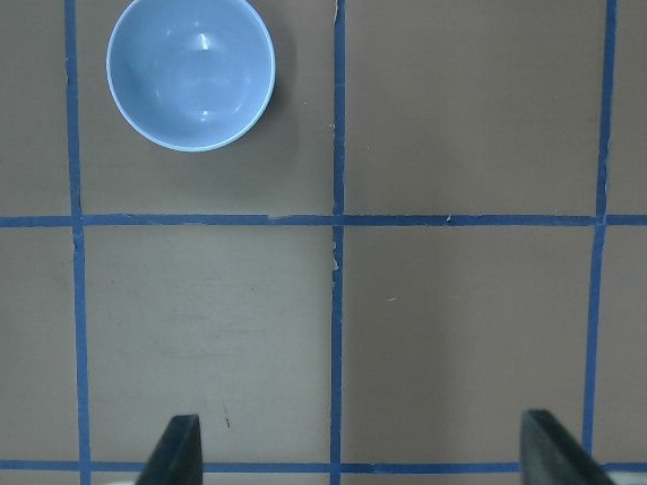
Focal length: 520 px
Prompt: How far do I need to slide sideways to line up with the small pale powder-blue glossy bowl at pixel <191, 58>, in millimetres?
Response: Best guess: 125 millimetres left.

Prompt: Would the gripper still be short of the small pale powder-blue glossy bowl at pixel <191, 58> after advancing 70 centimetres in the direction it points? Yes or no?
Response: No.

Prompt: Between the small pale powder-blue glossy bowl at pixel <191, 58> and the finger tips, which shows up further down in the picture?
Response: The finger tips are further down in the picture.

